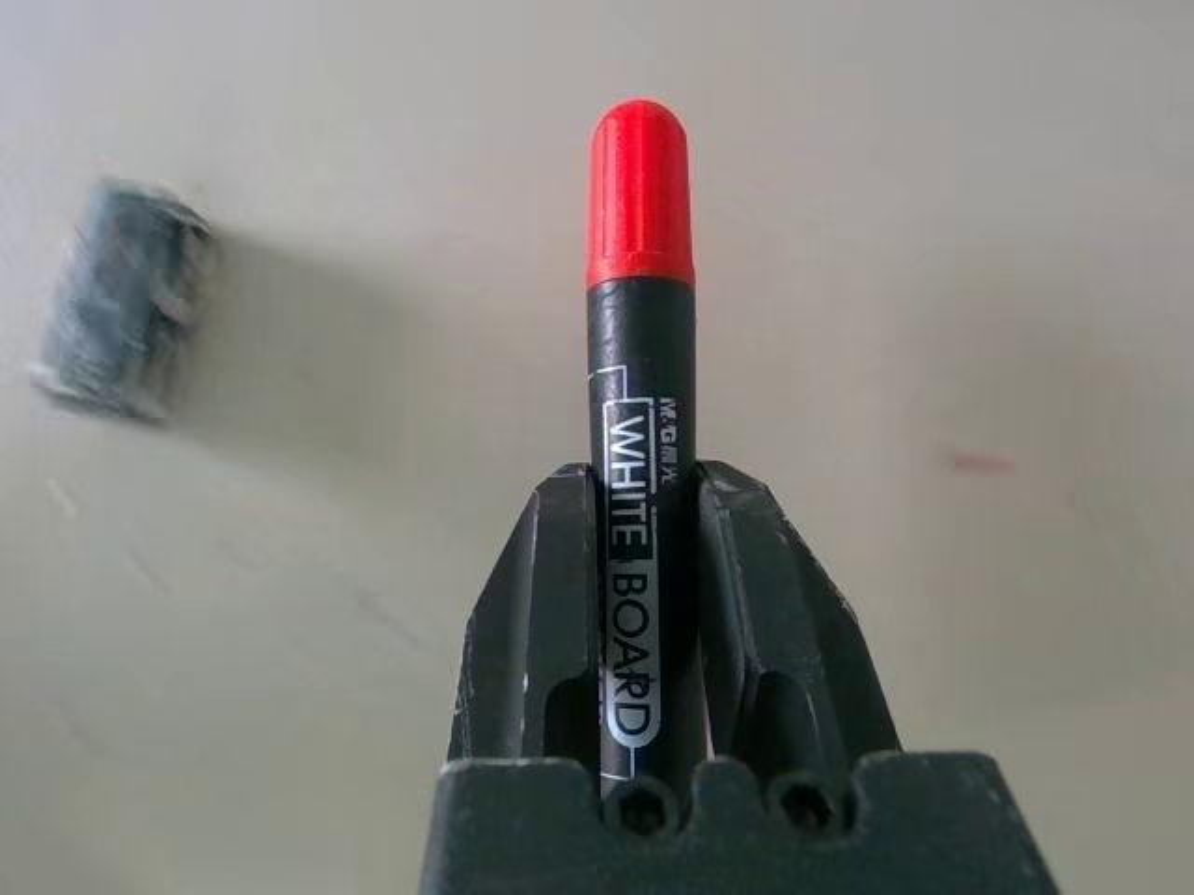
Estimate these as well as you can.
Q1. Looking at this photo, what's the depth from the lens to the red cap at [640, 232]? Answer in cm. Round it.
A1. Around 11 centimetres

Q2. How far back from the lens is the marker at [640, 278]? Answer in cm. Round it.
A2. Around 11 centimetres

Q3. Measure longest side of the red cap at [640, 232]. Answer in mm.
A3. Around 27 millimetres

